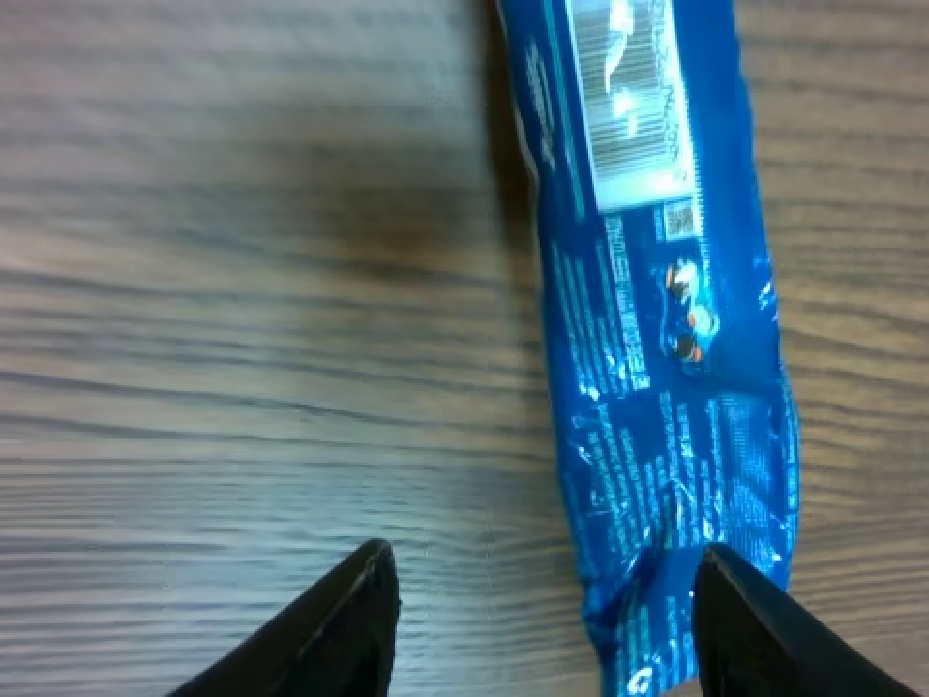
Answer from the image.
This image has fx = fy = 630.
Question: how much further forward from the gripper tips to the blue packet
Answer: 3.5 centimeters

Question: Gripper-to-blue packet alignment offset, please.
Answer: right by 2.6 centimeters and up by 0.8 centimeters

